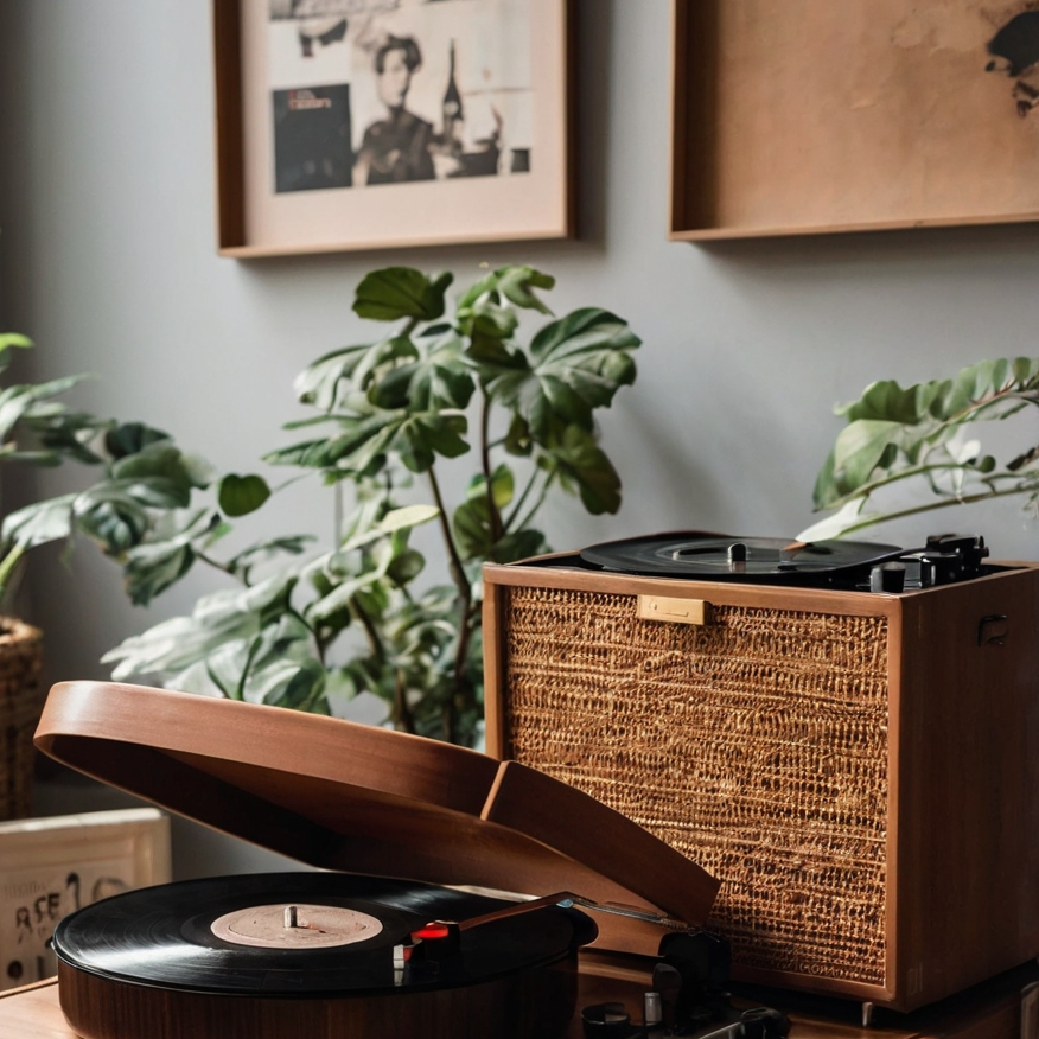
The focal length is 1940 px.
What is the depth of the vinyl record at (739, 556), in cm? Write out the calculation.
Edges: (582, 550), (878, 566)
Real size ≈ 23.5 cm
Size in pixels = √((878 - 582)² + (566 - 550)²) = 296 px
Distance from the camera = focal length · real size / size in pixels = 1940 · 23.5 / 296 = 154.0 cm
